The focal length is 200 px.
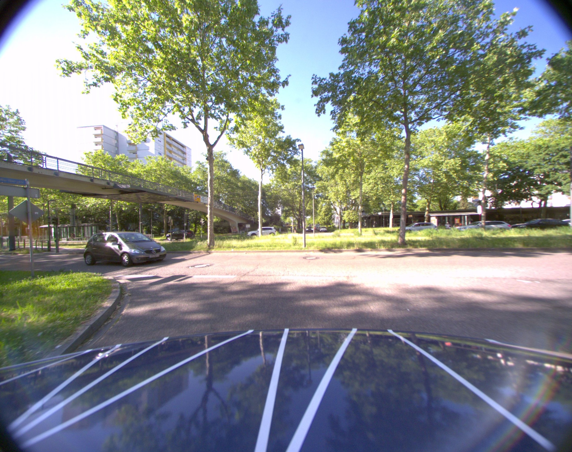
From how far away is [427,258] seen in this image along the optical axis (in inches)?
360

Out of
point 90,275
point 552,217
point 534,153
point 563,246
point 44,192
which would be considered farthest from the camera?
point 552,217

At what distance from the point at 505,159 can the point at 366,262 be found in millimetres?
49648

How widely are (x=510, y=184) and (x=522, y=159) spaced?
435 centimetres

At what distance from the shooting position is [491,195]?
38.3m

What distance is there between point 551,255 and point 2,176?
28693 millimetres

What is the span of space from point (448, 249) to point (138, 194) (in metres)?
24.3

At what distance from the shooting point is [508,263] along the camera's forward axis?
24.9ft

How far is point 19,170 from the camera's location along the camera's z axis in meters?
11.5

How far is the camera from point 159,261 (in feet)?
32.1

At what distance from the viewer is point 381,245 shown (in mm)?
12148

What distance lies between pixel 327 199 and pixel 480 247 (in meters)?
40.1

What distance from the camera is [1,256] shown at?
15.7m

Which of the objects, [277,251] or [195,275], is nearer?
[195,275]

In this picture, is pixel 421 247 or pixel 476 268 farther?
pixel 421 247

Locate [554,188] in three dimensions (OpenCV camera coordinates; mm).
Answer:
(39618, -5936, 29756)

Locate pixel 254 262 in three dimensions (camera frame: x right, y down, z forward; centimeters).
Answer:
(-159, 163, 972)

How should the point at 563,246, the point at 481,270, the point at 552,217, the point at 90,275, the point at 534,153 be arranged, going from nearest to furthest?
the point at 481,270, the point at 90,275, the point at 563,246, the point at 534,153, the point at 552,217

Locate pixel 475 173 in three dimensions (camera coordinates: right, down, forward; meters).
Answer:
(29.80, -8.61, 31.74)

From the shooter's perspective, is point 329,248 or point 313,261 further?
point 329,248

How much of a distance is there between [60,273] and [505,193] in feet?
178

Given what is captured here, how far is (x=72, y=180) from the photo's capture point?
1406 cm

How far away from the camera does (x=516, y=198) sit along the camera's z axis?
33867 millimetres
